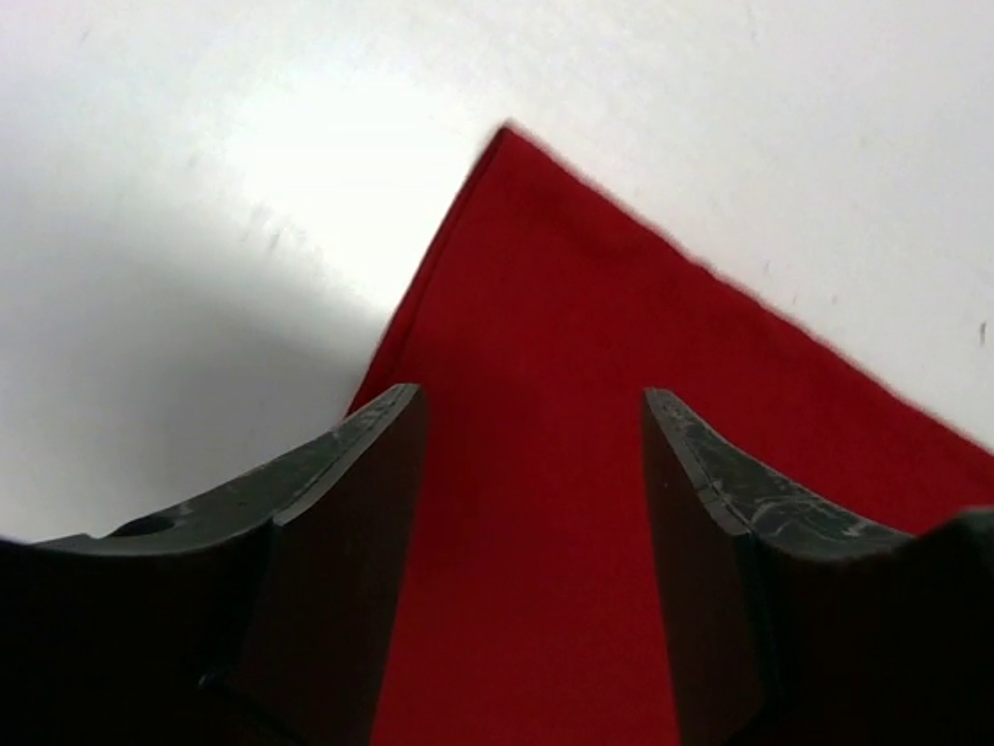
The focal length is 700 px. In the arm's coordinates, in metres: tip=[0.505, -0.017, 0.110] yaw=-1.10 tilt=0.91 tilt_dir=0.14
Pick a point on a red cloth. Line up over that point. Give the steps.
Red cloth: at (545, 306)
Where the gripper would land: (437, 366)
Offset right in the picture: about 0.038 m
Offset up in the picture: about 0.019 m
Picture right, in the arm's axes = (cos(yaw), sin(yaw)) = (cos(-1.10), sin(-1.10)) = (0.454, -0.891)
Picture up, in the arm's axes = (-sin(yaw), cos(yaw)) = (0.891, 0.454)
Move = offset right * picture right + offset up * picture up = 0.038 * (0.454, -0.891) + 0.019 * (0.891, 0.454) = (0.034, -0.025) m
Target = tip + move = (0.505, -0.017) + (0.034, -0.025) = (0.539, -0.042) m
Length of the move = sqrt(0.034^2 + (-0.025)^2) = 0.042 m
Lined up to begin with (within 0.02 m)? 0.042 >= 0.02, so no
